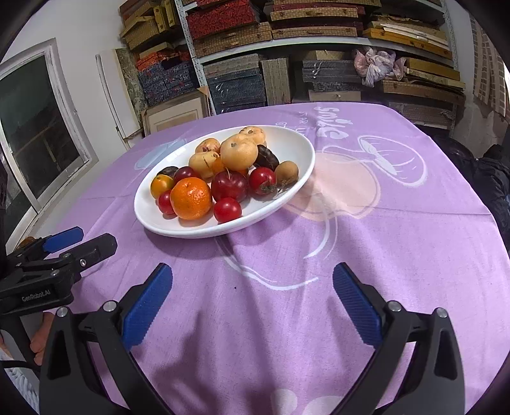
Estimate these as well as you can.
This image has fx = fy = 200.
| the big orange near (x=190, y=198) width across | 46 mm |
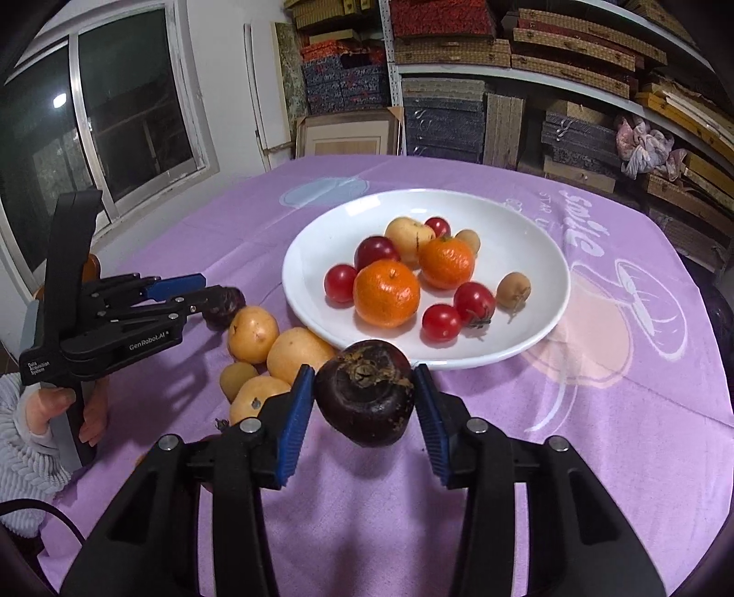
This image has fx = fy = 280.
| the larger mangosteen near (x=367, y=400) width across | 41 mm |
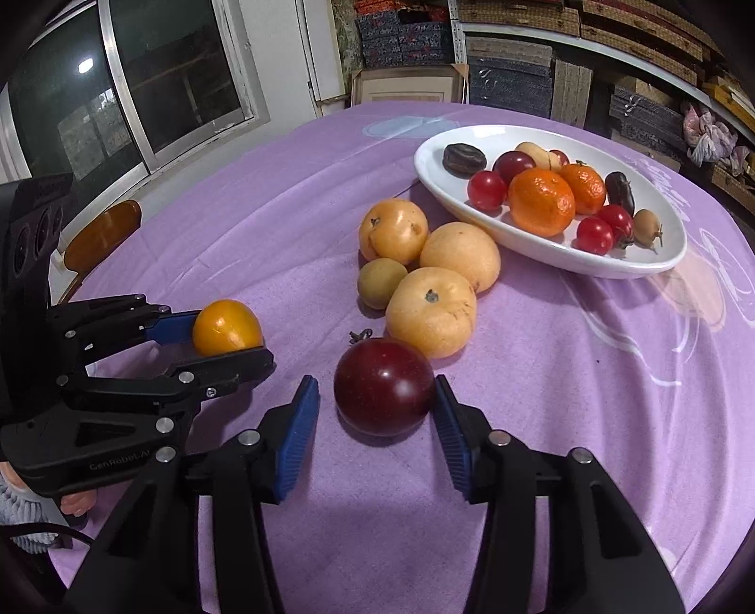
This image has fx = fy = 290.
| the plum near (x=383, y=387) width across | 40 mm |
